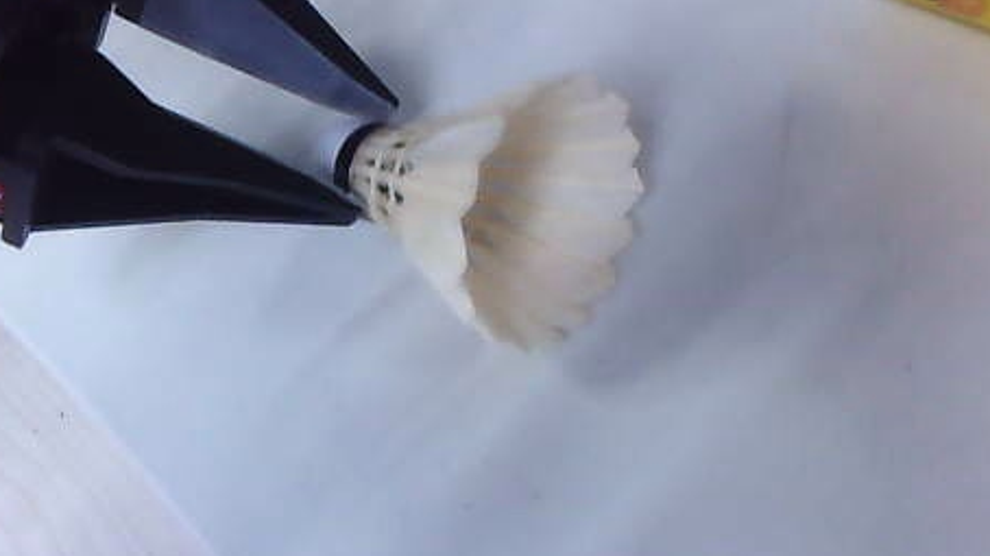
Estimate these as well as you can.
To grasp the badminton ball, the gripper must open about 5.9 cm.
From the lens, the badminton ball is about 24.2 cm away.
